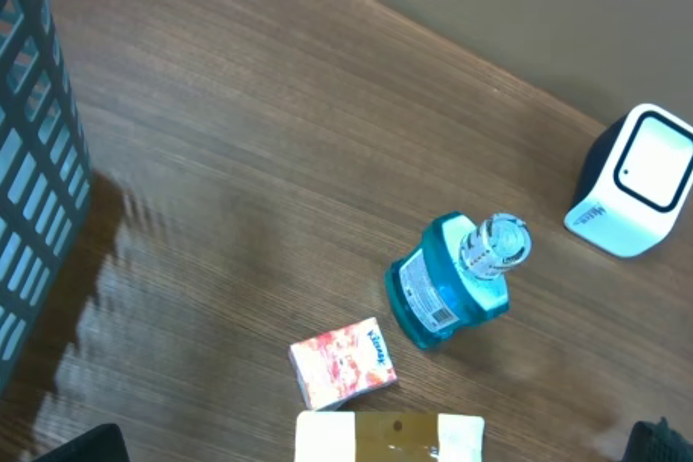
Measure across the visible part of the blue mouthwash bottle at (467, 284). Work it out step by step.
Actual size: about 7.2 cm
Endpoints: (437, 220), (484, 321)
Apparent size = sqrt((484 - 437)^2 + (321 - 220)^2) = 111 px
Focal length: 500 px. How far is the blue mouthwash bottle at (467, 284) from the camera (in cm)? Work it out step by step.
Depth = focal length * actual size / apparent size = 500 * 7.2 / 111 = 32.4 cm
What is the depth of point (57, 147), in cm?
28.0
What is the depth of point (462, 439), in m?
0.397
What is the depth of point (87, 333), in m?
0.367
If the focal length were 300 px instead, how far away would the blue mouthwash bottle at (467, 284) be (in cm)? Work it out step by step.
Depth = focal length * actual size / apparent size = 300 * 7.2 / 111 = 19.5 cm
